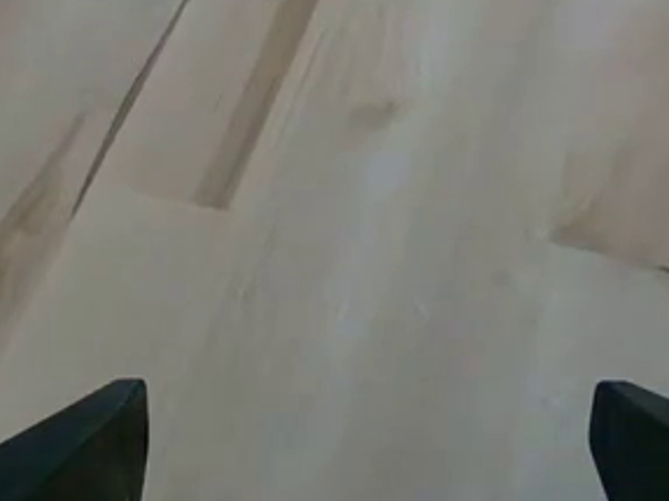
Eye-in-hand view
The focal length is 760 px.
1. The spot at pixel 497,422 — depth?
The camera is 180mm from the spot at pixel 497,422.
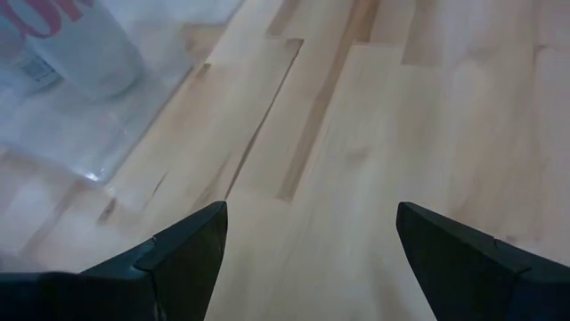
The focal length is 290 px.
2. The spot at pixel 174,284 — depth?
The camera is 66mm from the spot at pixel 174,284.
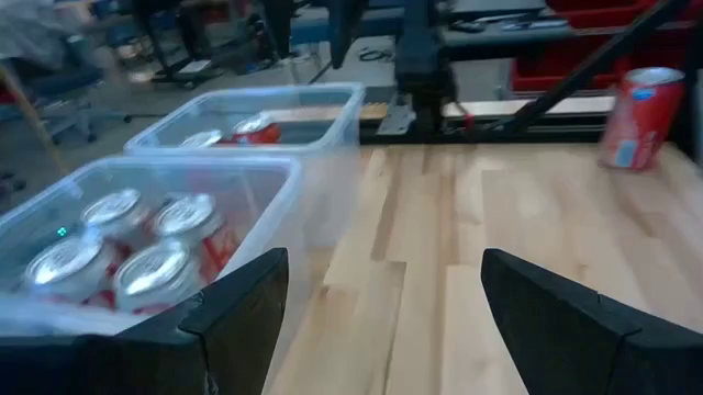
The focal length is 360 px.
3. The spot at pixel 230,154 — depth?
The camera is 343mm from the spot at pixel 230,154.
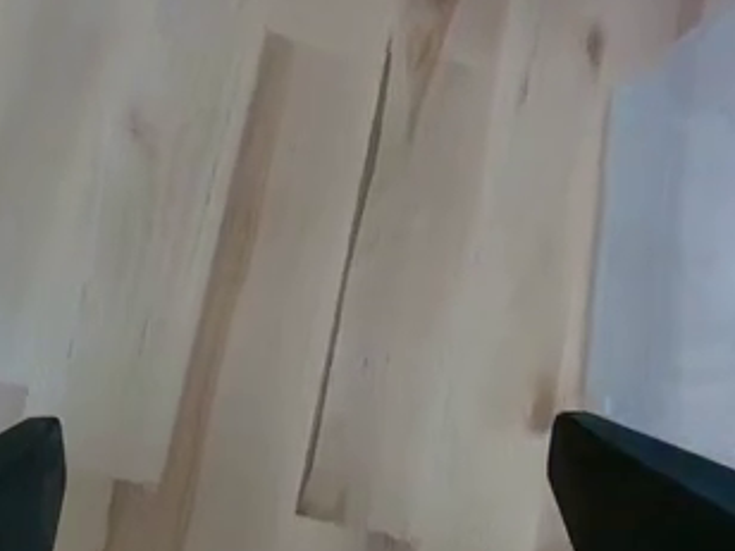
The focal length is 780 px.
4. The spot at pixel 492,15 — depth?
The camera is 308mm from the spot at pixel 492,15.
